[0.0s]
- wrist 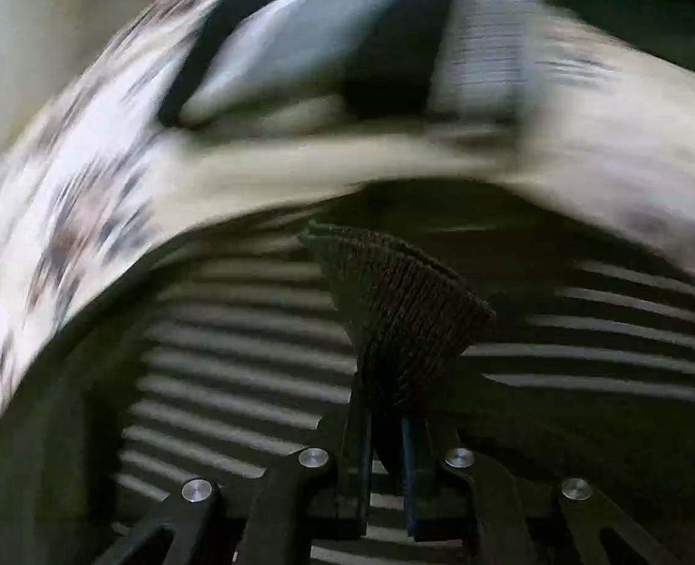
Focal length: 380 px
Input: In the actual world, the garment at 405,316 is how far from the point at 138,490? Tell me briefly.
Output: Around 17.0 centimeters.
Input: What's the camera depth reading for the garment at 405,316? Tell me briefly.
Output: Its depth is about 9.0 centimeters.
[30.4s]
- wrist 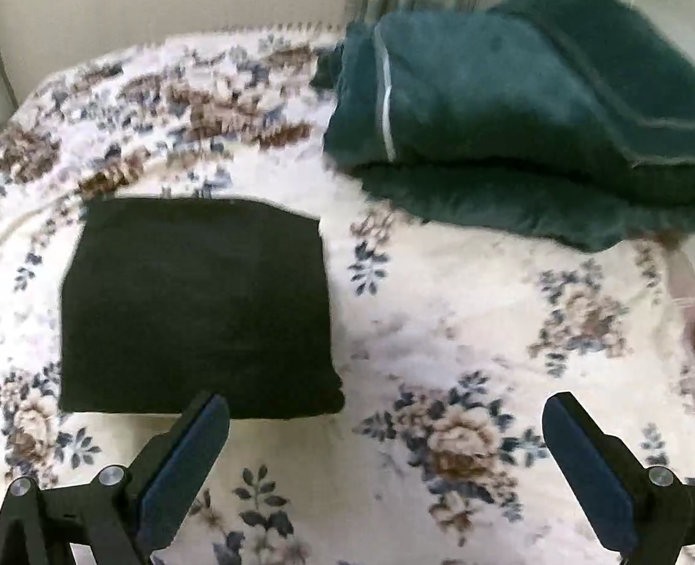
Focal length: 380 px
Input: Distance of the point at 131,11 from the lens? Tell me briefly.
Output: About 74.5 centimeters from the camera.
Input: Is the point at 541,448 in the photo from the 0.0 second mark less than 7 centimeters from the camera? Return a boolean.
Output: false
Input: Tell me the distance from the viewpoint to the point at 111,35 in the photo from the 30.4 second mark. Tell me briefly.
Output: It's roughly 78.1 centimeters from the lens.
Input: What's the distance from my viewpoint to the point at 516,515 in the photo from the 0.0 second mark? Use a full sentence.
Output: The camera is 5.3 centimeters from the point at 516,515 in the photo from the 0.0 second mark.
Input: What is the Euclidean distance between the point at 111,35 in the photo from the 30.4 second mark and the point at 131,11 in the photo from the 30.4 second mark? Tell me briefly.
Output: Around 9.5 centimeters, point to point.
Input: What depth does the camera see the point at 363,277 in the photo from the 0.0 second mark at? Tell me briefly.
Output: Maybe 9.1 centimeters.
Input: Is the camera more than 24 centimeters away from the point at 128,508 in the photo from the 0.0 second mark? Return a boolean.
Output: false
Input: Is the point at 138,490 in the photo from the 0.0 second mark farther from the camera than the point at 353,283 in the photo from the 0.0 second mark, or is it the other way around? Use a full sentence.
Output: The point at 138,490 in the photo from the 0.0 second mark is the farther one.
